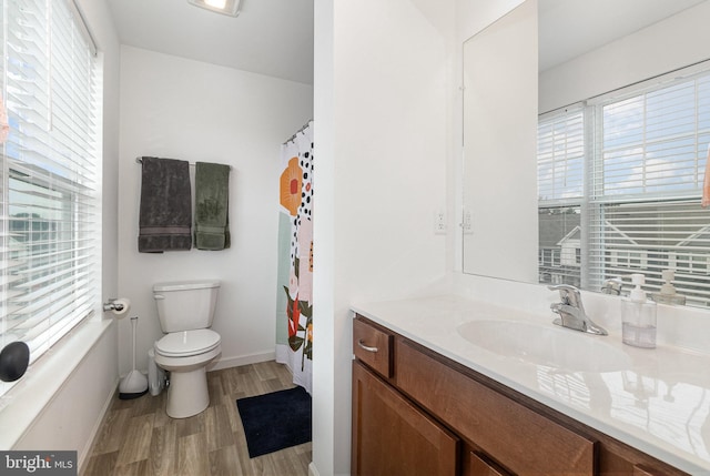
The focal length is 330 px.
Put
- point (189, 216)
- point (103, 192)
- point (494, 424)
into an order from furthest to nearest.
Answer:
point (189, 216), point (103, 192), point (494, 424)

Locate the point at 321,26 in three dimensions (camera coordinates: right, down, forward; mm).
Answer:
(-142, -891, 1367)

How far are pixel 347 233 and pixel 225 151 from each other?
186 cm

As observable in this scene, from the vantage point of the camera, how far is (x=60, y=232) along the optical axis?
145 centimetres

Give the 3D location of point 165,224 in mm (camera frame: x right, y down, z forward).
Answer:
(-1391, -98, 2391)

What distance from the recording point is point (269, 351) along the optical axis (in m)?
2.85

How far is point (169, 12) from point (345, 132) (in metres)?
1.68

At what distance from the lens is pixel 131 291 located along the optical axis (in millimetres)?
2377

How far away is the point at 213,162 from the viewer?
103 inches

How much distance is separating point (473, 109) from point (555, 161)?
45 cm

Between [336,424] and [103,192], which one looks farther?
[103,192]

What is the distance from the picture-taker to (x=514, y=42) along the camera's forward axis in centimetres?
129

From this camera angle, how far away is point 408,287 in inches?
55.2

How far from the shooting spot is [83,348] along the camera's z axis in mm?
1504

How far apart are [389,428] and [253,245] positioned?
2071mm

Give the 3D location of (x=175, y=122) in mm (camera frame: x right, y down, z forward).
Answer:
(-1377, -887, 2498)

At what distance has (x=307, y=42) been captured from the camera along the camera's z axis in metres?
2.33

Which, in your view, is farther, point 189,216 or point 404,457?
point 189,216

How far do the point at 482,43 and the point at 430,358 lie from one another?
132 centimetres

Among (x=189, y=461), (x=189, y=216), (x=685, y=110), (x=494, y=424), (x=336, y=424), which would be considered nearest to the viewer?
(x=494, y=424)

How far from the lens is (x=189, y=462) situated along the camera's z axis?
5.26ft

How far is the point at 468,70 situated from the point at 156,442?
8.03ft
